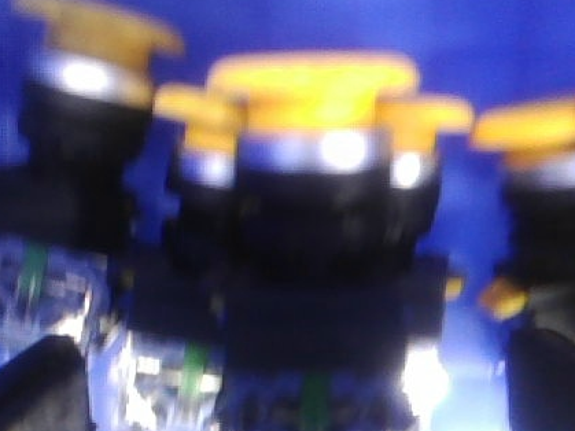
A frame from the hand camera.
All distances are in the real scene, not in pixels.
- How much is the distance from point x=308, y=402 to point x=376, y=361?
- approx. 0.6 in
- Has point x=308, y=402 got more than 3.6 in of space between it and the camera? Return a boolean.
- true
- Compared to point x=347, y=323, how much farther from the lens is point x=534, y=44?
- approx. 2.0 in
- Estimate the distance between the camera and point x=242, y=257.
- approx. 5.3 in
